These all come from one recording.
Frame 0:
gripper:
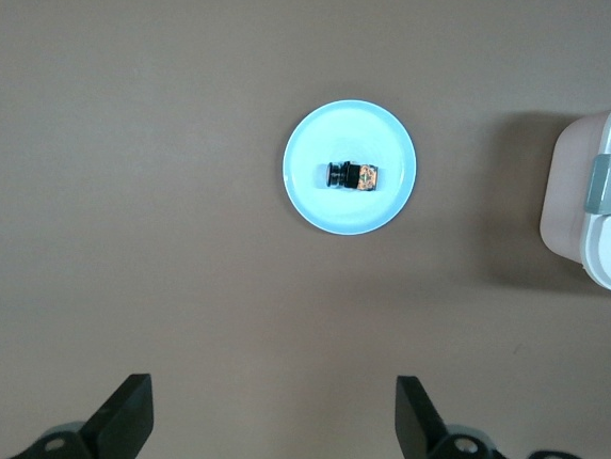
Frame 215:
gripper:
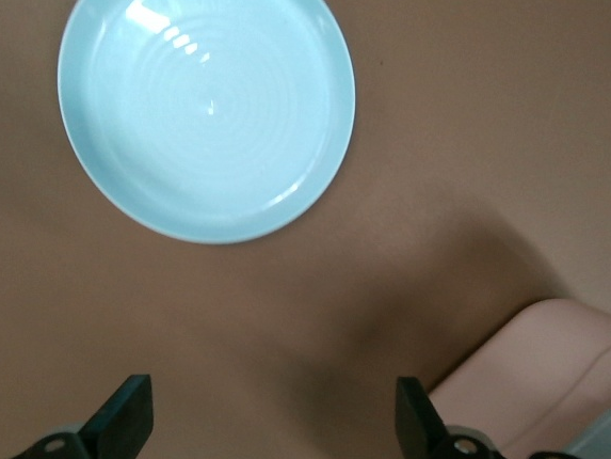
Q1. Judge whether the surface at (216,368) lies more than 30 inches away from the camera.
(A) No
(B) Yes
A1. (A) No

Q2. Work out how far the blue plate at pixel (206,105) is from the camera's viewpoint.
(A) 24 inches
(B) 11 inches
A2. (B) 11 inches

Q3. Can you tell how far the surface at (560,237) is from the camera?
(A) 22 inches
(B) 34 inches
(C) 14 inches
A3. (C) 14 inches

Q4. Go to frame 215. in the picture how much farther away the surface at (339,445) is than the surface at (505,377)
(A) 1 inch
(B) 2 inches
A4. (B) 2 inches

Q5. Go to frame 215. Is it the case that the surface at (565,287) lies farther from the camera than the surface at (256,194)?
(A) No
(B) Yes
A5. (B) Yes

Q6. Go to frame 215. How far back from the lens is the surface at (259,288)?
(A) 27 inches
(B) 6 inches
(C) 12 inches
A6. (C) 12 inches

